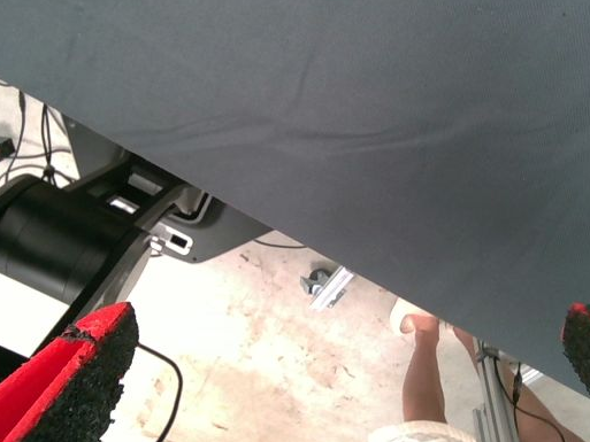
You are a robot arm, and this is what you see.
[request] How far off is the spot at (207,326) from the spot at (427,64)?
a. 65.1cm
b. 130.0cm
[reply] b
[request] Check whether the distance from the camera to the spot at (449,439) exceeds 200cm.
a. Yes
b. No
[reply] b
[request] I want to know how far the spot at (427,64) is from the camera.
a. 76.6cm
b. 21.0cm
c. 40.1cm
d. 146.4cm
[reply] b
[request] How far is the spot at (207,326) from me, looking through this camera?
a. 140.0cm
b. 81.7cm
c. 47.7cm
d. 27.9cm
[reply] a
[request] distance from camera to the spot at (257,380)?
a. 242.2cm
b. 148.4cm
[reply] b
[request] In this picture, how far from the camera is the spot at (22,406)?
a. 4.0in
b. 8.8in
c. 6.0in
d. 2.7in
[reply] d
